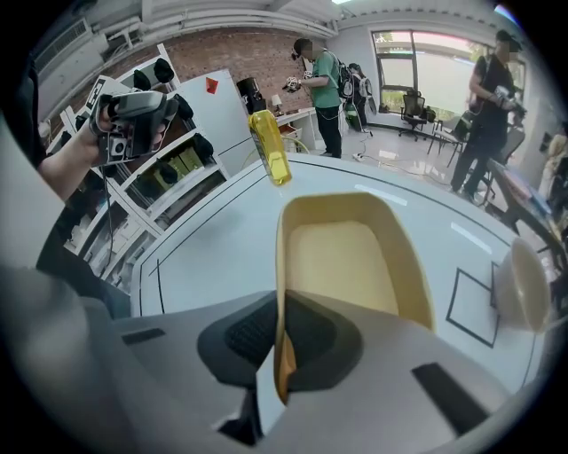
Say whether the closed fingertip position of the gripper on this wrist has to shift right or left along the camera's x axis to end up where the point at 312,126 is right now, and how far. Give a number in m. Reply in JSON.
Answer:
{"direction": "right", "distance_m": 0.548}

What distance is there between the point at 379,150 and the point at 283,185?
251.4 centimetres

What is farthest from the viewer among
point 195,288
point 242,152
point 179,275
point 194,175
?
point 242,152

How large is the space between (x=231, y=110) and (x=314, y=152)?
5.276ft

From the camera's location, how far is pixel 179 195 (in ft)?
3.857

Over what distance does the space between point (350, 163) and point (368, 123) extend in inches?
163.77

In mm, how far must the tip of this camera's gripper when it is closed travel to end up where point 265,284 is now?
56

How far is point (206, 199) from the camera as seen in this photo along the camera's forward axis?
0.352 m

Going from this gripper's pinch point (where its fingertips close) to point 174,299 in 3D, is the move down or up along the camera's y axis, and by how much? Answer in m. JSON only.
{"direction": "down", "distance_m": 0.066}

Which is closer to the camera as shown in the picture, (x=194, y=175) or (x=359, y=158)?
(x=194, y=175)

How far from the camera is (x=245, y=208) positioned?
26.9 centimetres

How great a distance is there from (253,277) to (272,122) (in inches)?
9.98

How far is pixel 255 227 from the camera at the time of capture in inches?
8.88

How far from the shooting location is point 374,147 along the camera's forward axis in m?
1.886

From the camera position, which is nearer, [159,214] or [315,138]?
[159,214]

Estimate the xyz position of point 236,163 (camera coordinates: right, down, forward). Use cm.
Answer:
(-57.2, -77.2, 149.7)

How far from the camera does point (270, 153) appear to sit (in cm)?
23.7

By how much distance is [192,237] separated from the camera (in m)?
0.258

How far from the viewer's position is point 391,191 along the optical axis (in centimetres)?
19.1

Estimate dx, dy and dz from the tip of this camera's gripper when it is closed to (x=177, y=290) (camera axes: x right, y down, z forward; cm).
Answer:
(-17.2, 5.4, 7.2)

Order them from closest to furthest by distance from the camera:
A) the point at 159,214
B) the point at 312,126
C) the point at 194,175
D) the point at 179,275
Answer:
the point at 179,275
the point at 159,214
the point at 194,175
the point at 312,126

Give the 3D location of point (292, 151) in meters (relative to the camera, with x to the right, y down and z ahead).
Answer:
(0.145, -1.235, 2.011)

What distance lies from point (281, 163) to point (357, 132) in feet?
11.356

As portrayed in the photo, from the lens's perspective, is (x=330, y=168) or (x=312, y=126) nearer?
(x=330, y=168)

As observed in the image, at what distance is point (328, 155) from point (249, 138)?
1.183 meters

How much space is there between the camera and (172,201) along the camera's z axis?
114.9 centimetres

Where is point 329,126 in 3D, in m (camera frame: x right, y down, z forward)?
(0.546, -1.192, 1.323)
